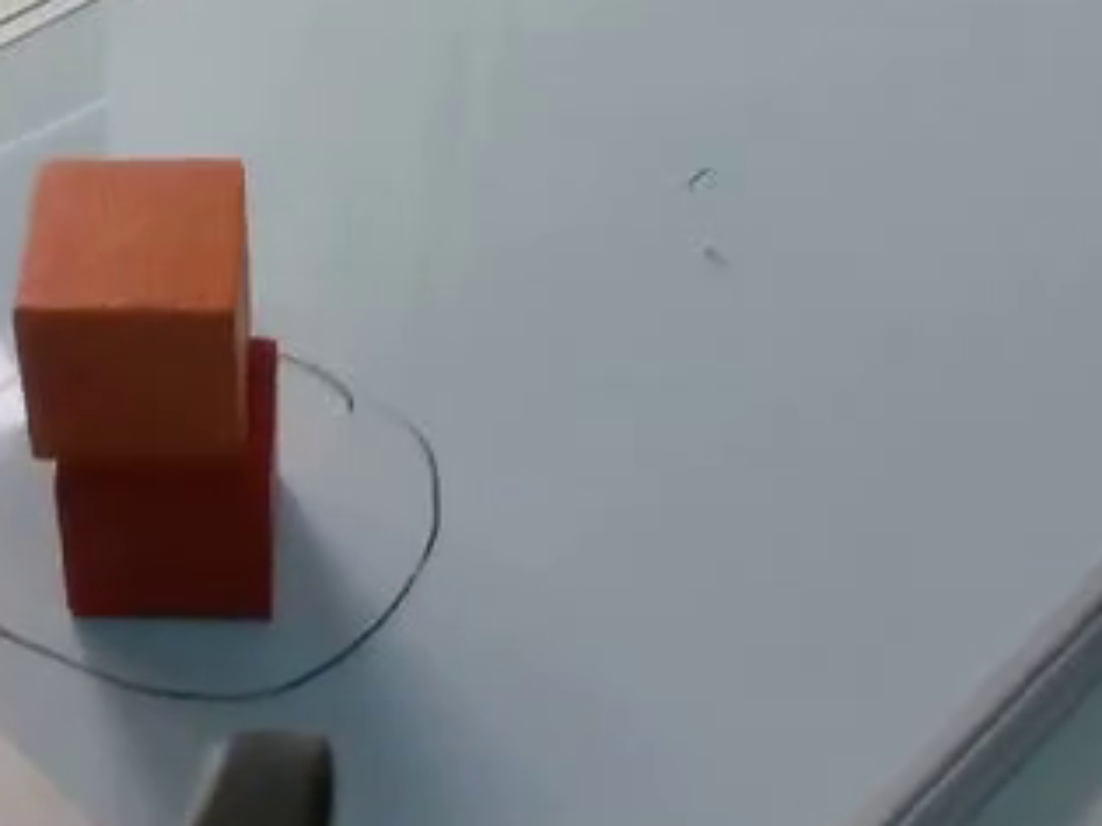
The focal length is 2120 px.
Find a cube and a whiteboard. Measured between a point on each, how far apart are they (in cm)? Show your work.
Cube: pixel (138, 243), depth ≈ 46.8 cm
Whiteboard: pixel (837, 180), depth ≈ 64.3 cm
Offset across the image ≈ 19.9 cm
Depth offset = 64.3 − 46.8 = 17.5 cm
Straight-line distance = √(offset across the image² + depth offset²) = √(19.9² + 17.5²) = 26.5 cm
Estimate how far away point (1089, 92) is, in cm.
67.6
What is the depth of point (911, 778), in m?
0.488
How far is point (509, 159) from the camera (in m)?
0.650
